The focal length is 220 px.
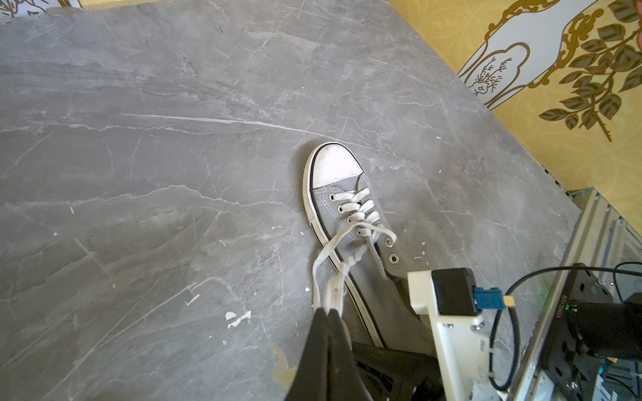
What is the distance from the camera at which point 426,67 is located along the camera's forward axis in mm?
476

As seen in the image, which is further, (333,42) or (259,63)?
(333,42)

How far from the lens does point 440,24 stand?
0.55 m

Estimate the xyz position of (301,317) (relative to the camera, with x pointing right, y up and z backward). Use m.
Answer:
(-0.024, -0.125, -0.243)

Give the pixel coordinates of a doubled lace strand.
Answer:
[335,288]

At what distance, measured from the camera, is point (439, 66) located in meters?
0.49

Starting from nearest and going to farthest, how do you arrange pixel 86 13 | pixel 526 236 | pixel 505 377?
pixel 505 377 → pixel 86 13 → pixel 526 236

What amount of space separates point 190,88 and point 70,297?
249 mm

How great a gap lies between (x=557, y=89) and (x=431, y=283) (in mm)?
552

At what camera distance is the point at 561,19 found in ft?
1.34

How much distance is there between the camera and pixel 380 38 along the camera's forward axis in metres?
0.47

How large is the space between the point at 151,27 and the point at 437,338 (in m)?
0.49

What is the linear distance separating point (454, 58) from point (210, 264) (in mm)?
672

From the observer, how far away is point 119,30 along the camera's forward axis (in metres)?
0.31

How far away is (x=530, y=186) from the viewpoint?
1.412 ft

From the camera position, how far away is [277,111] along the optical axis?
0.33 metres

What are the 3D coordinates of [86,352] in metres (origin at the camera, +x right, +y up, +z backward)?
(-0.199, -0.125, -0.189)

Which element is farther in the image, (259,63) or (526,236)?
(526,236)
